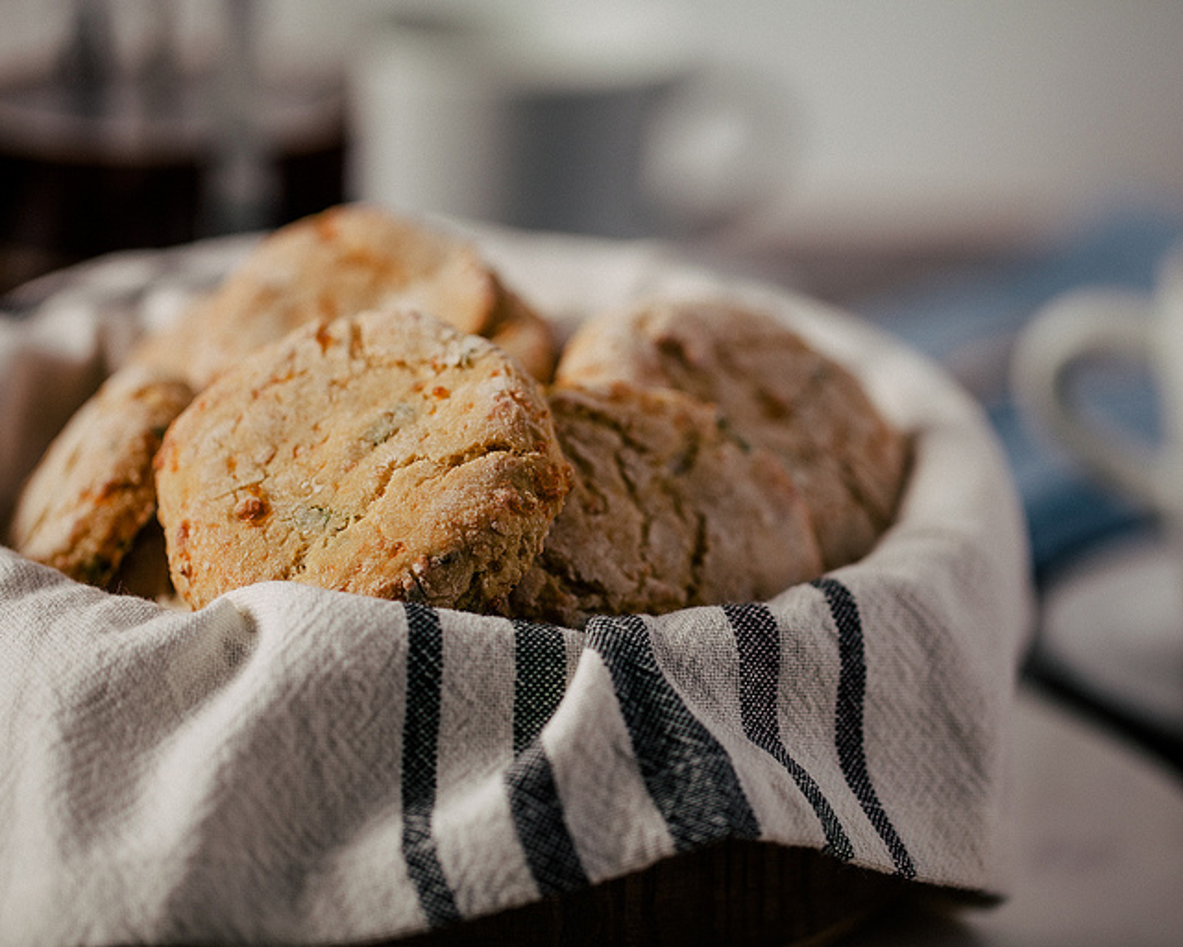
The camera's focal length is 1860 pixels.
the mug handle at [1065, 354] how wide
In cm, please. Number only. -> 3.4
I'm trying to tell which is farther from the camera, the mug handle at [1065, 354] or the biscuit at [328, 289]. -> mug handle
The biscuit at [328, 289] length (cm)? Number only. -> 7.5
